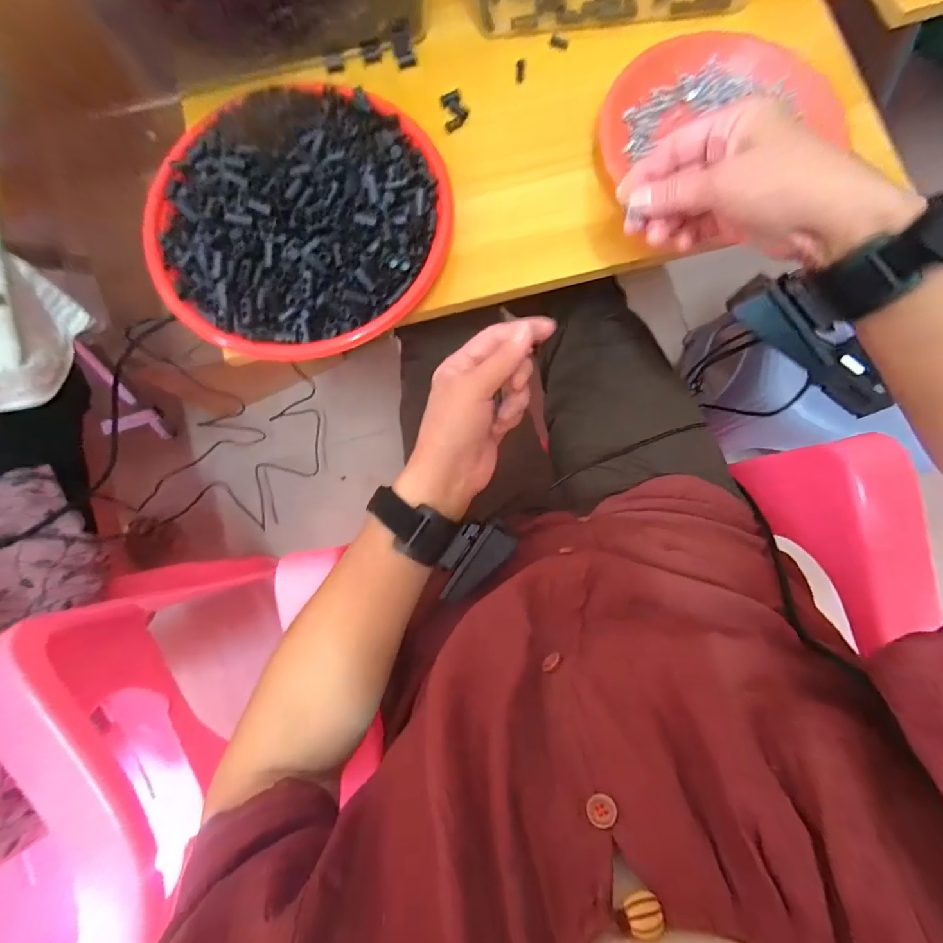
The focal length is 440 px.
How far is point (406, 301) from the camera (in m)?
0.329
